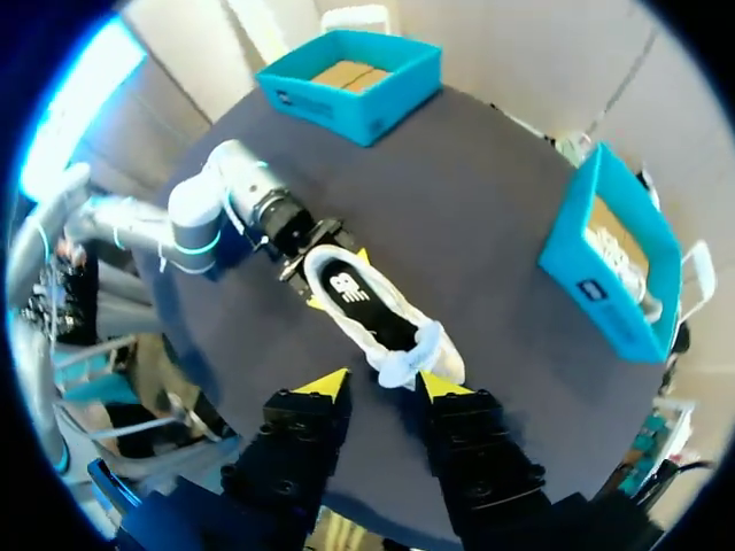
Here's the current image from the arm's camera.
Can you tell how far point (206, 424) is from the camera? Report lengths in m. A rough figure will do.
~0.75 m
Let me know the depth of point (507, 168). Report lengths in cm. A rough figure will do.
~43 cm
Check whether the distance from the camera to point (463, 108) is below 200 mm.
nope
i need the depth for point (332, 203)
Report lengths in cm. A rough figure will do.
~43 cm
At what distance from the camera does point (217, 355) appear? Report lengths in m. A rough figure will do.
~0.39 m
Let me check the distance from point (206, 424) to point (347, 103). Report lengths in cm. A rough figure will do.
~130 cm
